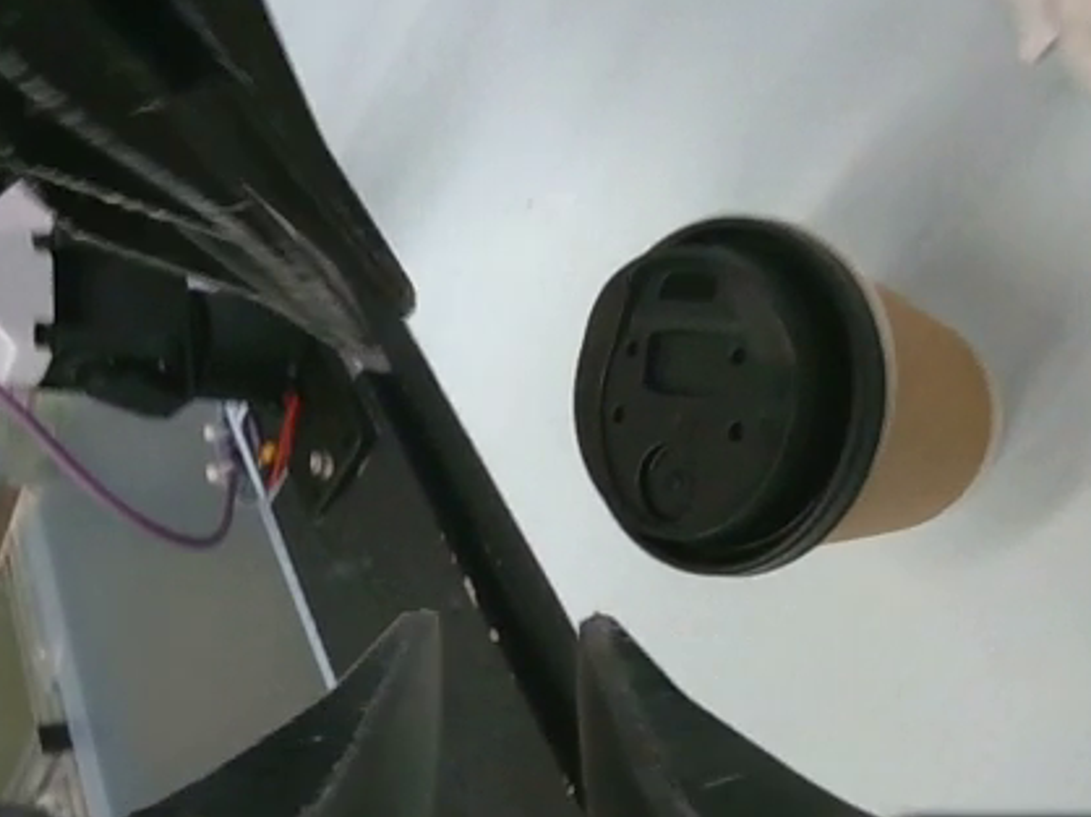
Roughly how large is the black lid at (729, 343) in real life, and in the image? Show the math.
Actual span: about 8.5 cm
Opposite edges: (729, 220), (729, 572)
Span in the image = 572 - 220 = 352 px
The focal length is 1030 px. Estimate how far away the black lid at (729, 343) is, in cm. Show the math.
Depth = focal length * actual span / span in the image = 1030 * 8.5 / 352 = 24.9 cm
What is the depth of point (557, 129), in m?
0.443
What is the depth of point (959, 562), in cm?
30.2
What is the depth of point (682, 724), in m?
0.100
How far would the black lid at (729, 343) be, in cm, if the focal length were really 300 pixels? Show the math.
Depth = focal length * actual span / span in the image = 300 * 8.5 / 352 = 7.2 cm
